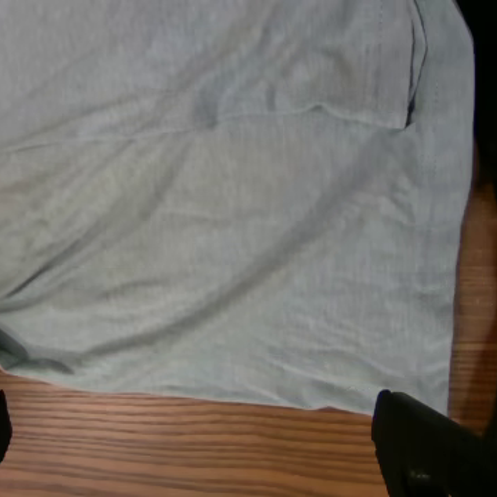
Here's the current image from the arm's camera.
Prompt: my fingertips and the cloth near column 169, row 170: how far apart? Reply in plain English.
Response: It's 19.5 centimetres.

